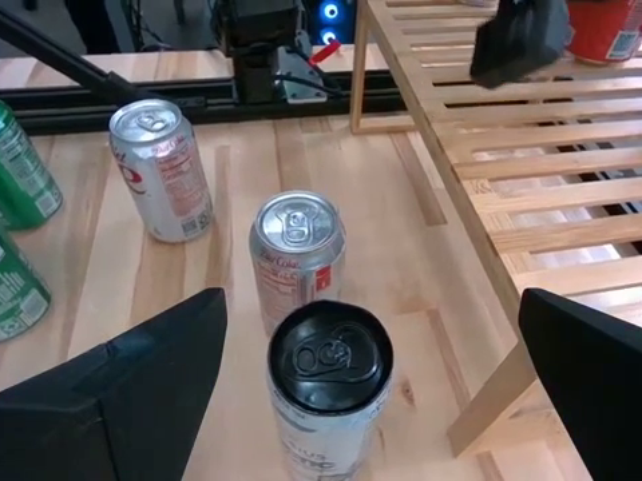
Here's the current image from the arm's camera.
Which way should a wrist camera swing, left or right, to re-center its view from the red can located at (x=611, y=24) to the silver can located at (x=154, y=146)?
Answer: left
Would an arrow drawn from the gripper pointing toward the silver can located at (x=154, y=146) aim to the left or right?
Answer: left
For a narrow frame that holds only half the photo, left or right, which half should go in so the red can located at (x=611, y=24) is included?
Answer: right
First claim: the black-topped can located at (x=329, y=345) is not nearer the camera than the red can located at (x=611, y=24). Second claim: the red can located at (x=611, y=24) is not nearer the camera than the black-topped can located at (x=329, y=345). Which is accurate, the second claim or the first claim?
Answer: the second claim
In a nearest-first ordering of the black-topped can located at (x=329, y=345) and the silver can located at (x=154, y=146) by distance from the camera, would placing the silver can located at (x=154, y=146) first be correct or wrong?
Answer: wrong
